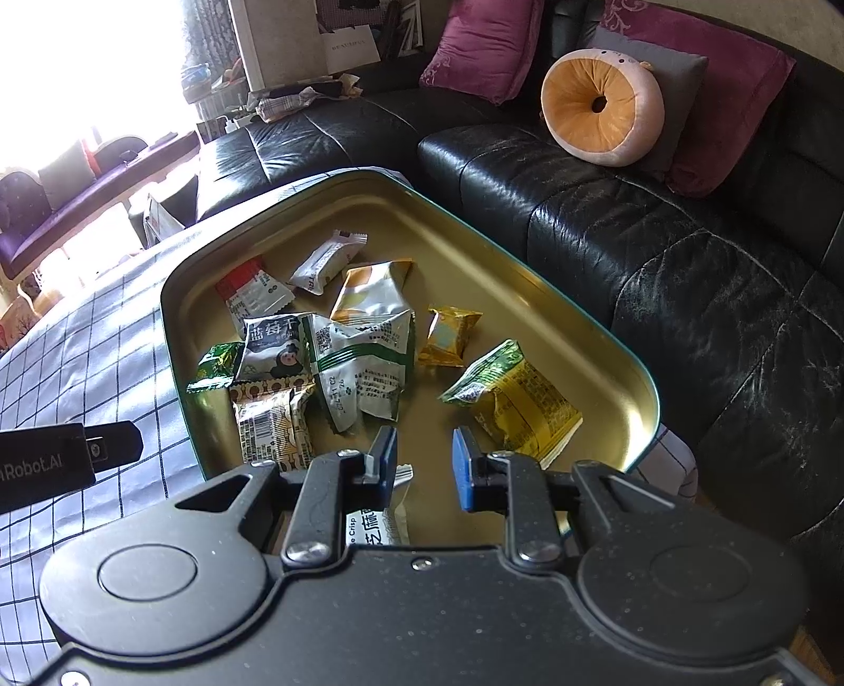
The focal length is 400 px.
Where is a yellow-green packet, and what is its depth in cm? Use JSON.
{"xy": [517, 401], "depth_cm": 17.8}
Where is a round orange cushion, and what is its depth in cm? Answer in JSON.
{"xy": [602, 106], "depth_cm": 80.0}
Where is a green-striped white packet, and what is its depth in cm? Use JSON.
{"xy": [364, 364], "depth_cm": 19.0}
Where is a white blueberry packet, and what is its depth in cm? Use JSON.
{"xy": [269, 349], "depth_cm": 21.2}
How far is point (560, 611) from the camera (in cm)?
4.3
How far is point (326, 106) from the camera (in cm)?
141.5
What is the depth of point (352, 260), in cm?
28.5
